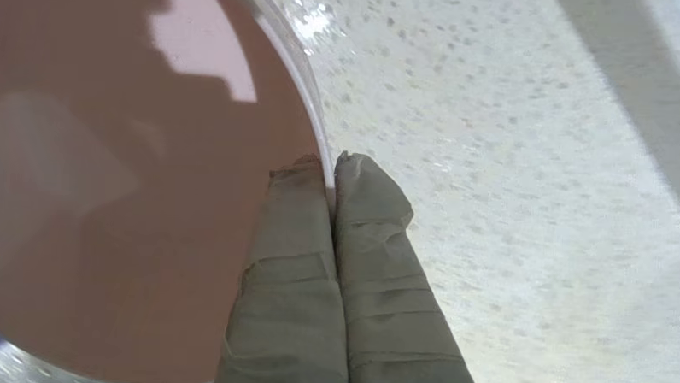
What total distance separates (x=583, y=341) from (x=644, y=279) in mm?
50

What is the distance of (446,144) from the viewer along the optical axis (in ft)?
0.910

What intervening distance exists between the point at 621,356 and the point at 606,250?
0.222 feet

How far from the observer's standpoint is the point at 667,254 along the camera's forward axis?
340 millimetres

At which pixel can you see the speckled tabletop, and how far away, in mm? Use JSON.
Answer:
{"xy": [492, 156], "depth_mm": 285}

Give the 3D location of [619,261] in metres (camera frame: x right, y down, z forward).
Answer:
(0.154, 0.039, 0.325)

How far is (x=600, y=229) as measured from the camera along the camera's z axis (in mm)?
316

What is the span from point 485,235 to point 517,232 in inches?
0.69

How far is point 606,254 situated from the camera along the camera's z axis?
320 millimetres

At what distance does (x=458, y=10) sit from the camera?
10.36 inches

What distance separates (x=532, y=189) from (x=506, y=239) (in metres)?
0.029

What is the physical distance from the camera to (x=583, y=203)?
31.0 cm

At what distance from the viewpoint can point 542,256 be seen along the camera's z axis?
1.003ft

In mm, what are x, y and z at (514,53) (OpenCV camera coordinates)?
(82, -66, 278)

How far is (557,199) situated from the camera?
0.303 metres
